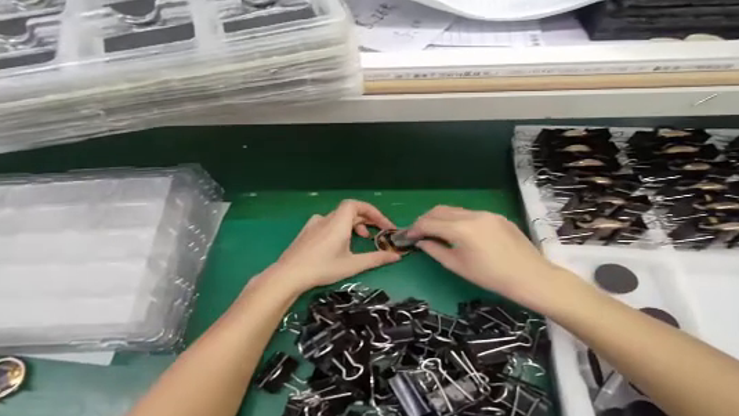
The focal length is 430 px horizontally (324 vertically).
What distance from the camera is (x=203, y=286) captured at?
0.458 metres

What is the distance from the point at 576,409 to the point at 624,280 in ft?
0.547

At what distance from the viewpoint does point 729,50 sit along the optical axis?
0.986 ft

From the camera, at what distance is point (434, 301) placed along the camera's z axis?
0.441 m

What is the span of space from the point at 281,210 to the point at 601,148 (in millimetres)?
381

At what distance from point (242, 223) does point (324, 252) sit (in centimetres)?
15.5

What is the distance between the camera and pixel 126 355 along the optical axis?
1.326ft

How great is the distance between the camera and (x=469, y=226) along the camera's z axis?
0.365 metres

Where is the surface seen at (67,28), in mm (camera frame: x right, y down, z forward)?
(-167, -132, 231)

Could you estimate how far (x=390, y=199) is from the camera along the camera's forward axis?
1.740 feet

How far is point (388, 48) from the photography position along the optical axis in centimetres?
32.2

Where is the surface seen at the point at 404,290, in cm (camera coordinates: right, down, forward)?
(3.6, 11.3, 44.9)

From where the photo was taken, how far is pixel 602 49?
1.022 feet

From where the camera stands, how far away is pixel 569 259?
17.09 inches

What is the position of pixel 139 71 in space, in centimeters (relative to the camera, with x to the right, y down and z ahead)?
(-12.1, -9.5, 22.2)
